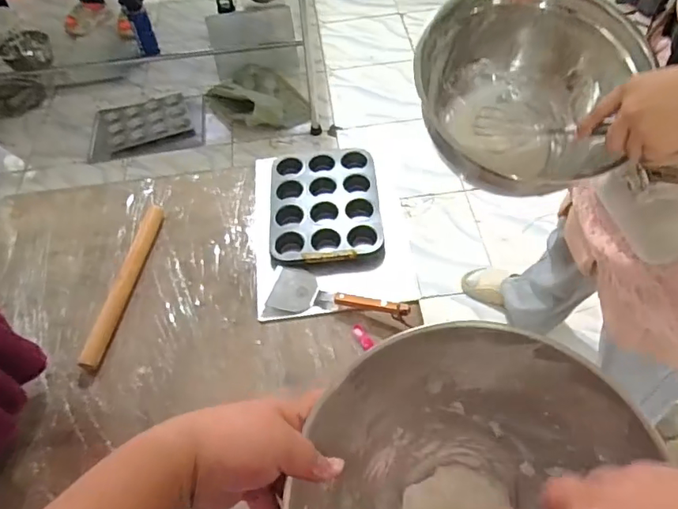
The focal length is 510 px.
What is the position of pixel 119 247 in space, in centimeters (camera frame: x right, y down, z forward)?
(-37.1, -1.1, 86.9)

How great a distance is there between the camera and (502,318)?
4.544 ft

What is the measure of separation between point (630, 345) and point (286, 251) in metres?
0.540

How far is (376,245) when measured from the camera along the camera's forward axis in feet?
2.722

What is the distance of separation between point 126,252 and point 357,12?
6.469ft

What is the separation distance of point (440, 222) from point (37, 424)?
4.084ft

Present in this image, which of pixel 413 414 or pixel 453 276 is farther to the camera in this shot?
pixel 453 276

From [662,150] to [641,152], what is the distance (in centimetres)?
1.8

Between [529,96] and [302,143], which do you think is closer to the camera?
[529,96]

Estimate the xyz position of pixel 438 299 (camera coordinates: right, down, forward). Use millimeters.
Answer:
(284, 130, 1473)

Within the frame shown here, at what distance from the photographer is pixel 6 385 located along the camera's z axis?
23.41 inches

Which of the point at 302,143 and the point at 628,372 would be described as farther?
the point at 302,143

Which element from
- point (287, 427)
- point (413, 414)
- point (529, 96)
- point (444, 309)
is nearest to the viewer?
point (287, 427)

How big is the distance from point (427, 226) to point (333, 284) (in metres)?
0.395

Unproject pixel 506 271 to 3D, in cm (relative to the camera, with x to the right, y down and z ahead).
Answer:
(48.0, 4.9, 146.9)

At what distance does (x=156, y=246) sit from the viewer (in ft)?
2.852

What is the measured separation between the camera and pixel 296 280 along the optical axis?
31.47 inches

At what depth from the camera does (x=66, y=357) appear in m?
0.760

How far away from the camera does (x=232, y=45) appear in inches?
80.19

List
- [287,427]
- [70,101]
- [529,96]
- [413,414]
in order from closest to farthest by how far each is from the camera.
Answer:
[287,427]
[413,414]
[529,96]
[70,101]

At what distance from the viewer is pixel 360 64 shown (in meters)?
2.136

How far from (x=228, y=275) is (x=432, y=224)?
95.4 centimetres

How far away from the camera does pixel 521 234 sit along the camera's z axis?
5.090 ft
